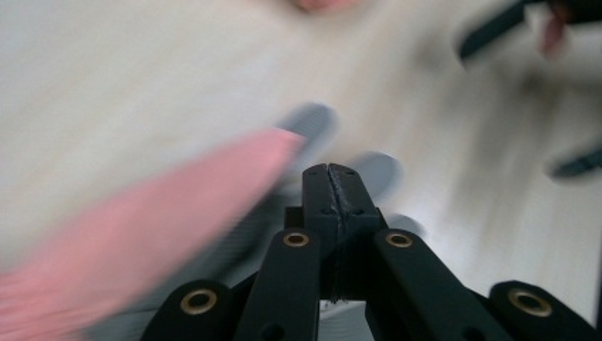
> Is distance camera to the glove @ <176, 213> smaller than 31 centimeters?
yes
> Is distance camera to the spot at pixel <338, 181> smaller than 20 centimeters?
yes
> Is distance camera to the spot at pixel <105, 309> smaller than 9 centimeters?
no
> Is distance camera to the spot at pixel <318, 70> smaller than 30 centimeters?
yes
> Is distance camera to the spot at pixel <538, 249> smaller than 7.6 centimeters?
no
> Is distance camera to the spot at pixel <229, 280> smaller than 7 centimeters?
no
